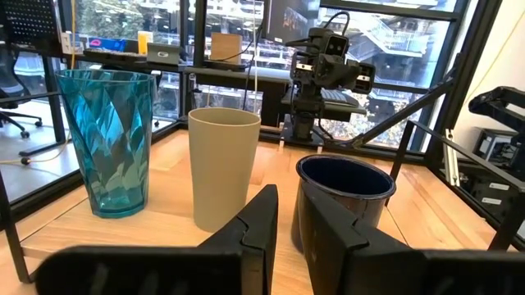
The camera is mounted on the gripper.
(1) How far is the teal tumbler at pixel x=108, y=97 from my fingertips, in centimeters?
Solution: Around 22.1 cm
